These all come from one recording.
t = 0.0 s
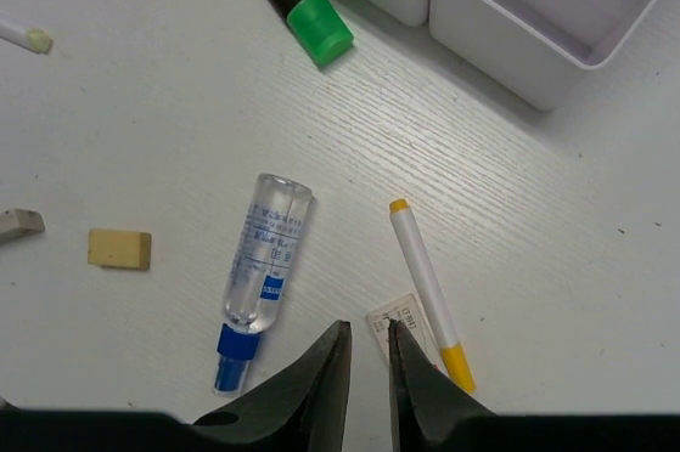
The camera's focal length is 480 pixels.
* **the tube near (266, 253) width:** 0.032 m
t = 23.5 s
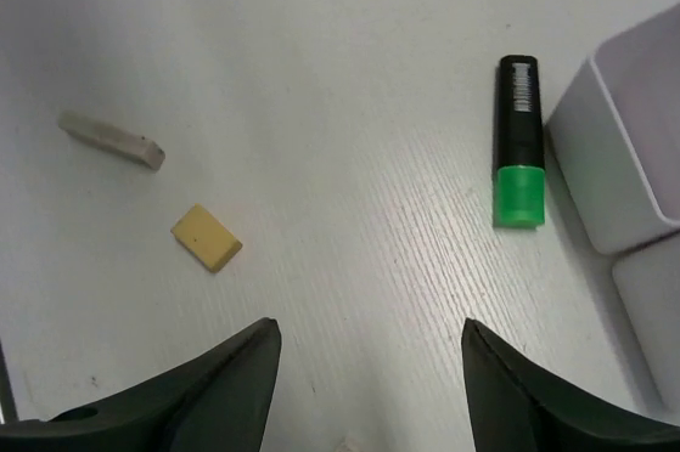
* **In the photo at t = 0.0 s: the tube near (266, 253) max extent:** 0.130 m
